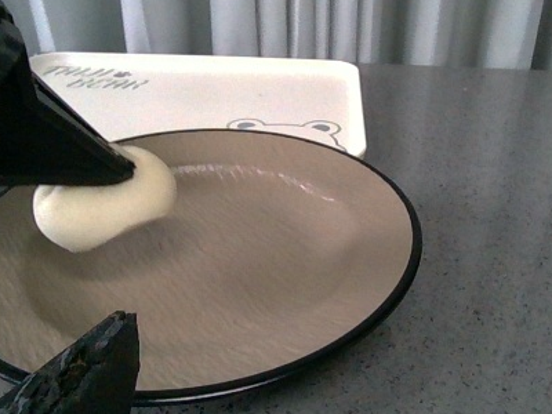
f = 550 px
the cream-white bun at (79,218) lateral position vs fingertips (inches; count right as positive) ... -4
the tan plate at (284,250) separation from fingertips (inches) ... 8
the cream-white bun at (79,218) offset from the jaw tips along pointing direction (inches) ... 5
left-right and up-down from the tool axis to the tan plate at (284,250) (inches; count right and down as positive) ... (-1, 4)
